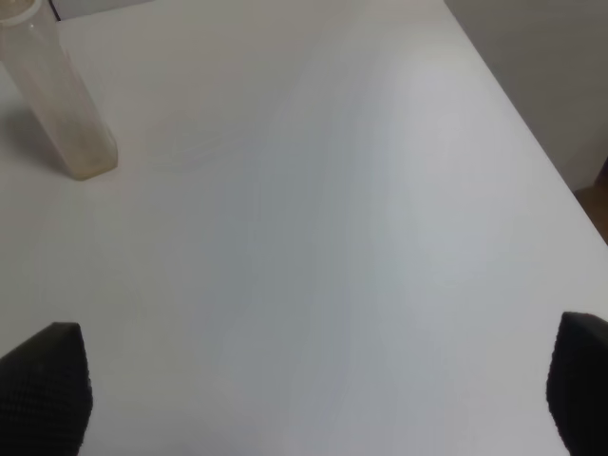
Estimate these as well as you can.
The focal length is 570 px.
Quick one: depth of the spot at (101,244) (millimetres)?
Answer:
Roughly 436 mm.
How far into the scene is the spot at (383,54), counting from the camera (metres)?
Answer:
Roughly 0.554 m.
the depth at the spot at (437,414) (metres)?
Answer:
Roughly 0.334 m.
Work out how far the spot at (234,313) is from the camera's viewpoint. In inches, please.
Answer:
Roughly 15.3 in.
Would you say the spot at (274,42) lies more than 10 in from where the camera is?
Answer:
Yes.
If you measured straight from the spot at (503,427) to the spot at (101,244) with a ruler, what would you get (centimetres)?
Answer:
Roughly 30.5 cm.
